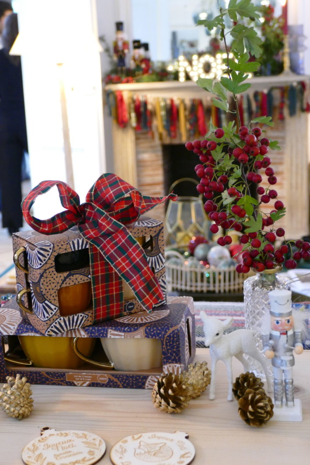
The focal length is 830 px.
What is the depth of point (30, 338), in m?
1.261
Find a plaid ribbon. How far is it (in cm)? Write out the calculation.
Location: (105, 238)
Opposite edges: (60, 181), (148, 311)
Size in the image = √((148 − 60)² + (311 − 181)²) = 157 px
True size ≈ 23.5 cm
Depth = focal length × true size ÷ size in the image = 830 × 23.5 ÷ 157 = 124.2 cm
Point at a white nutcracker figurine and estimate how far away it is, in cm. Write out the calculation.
Location: (282, 343)
Opposite edges: (281, 289), (286, 406)
Size in the image = √((286 − 281)² + (406 − 289)²) = 117 px
True size ≈ 15.8 cm
Depth = focal length × true size ÷ size in the image = 830 × 15.8 ÷ 117 = 112.1 cm
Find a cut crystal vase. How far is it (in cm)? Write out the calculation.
Location: (260, 307)
Opposite edges: (255, 375), (264, 270)
Size in the image = √((264 − 255)² + (375 − 270)²) = 105 px
True size ≈ 15.7 cm
Depth = focal length × true size ÷ size in the image = 830 × 15.7 ÷ 105 = 124.1 cm
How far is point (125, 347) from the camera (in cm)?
123.4
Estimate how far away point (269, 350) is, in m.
1.112
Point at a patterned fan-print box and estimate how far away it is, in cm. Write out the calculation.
Location: (71, 278)
Opposite edges: (18, 289), (163, 263)
Size in the image = √((163 − 18)² + (289 − 263)²) = 147 px
True size ≈ 22.0 cm
Depth = focal length × true size ÷ size in the image = 830 × 22.0 ÷ 147 = 124.2 cm
